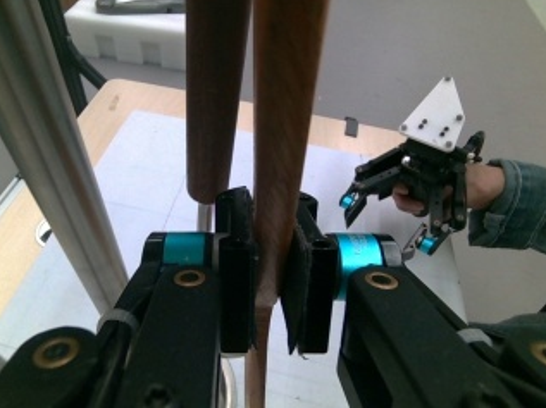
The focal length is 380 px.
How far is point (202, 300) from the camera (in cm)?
6.5
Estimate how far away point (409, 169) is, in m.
0.402
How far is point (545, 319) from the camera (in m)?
0.525
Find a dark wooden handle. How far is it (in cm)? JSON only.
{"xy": [205, 28], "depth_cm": 8.3}
